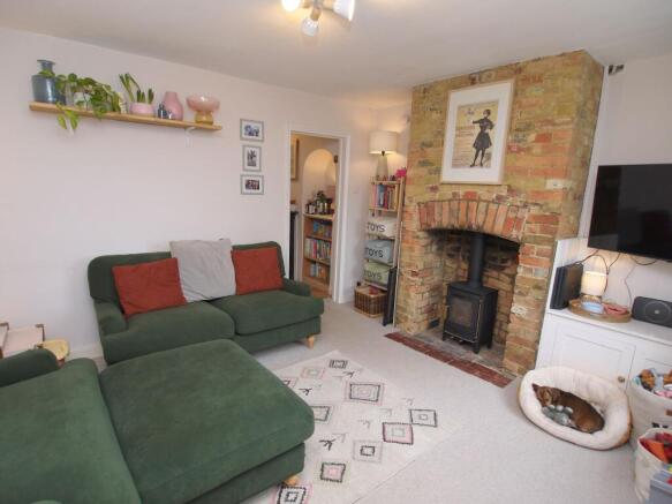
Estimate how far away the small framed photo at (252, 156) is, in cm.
318.0
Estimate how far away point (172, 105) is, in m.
2.542
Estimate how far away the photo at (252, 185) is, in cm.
322.7
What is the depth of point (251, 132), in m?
3.126
